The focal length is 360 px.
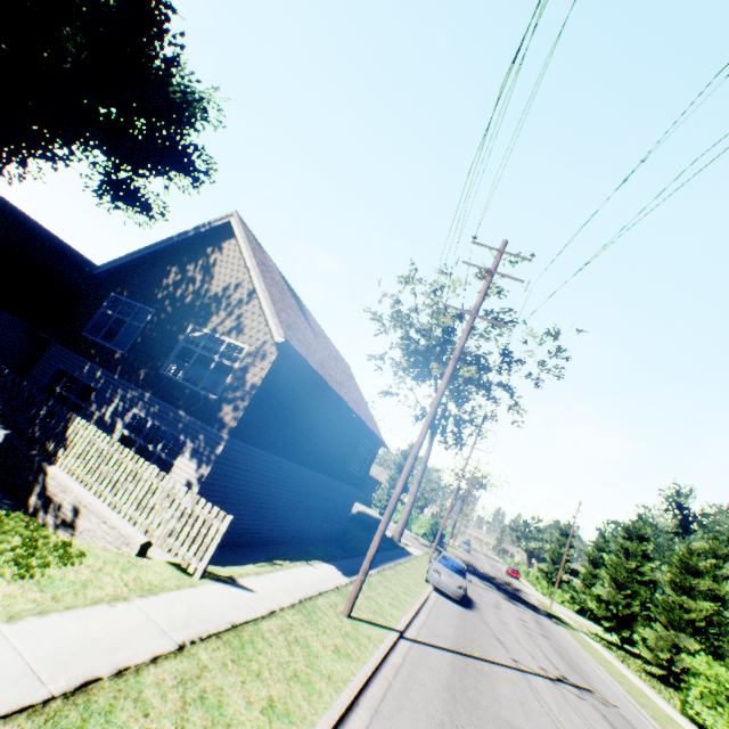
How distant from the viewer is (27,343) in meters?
22.5

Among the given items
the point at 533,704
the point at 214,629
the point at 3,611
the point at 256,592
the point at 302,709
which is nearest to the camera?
the point at 3,611

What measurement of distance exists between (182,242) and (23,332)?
49.1 feet

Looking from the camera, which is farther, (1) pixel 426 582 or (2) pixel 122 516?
(1) pixel 426 582

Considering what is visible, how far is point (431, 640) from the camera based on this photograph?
1057 cm

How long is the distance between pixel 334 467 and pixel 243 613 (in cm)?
1263

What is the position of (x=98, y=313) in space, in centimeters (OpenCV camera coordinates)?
(-1113, -212, 1526)

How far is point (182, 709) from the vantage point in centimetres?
402

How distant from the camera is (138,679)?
4.11 meters

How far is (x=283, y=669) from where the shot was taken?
221 inches

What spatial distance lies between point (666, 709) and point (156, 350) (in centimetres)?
2765

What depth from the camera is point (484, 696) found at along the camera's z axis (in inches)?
338

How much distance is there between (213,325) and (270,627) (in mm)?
9844

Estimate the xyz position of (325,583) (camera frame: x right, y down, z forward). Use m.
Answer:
(-1.13, 6.32, 10.51)

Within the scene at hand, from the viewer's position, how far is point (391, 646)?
859 centimetres

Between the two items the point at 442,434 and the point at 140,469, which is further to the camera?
the point at 442,434

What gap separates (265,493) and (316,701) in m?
9.35

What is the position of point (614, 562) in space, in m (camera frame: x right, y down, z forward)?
(24.18, 19.11, 35.25)

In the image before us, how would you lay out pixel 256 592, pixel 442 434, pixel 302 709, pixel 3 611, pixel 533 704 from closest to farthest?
pixel 3 611
pixel 302 709
pixel 256 592
pixel 533 704
pixel 442 434

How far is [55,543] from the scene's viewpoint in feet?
19.9

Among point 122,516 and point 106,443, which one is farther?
point 106,443

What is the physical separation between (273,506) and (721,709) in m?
22.0

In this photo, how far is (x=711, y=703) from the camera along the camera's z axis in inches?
665
